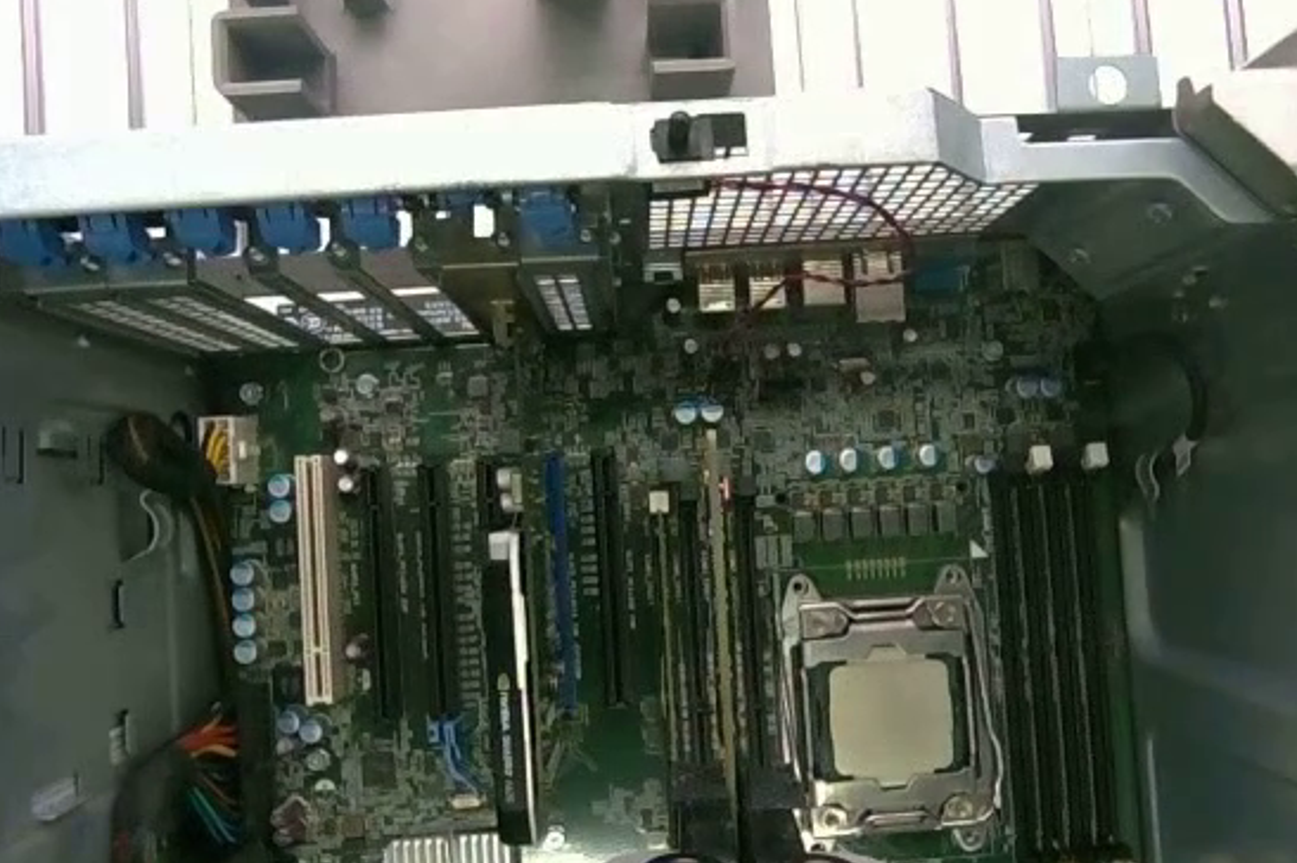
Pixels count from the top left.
(1) I'm curious how wide the CPU socket is.
Solution: 7.2 cm.
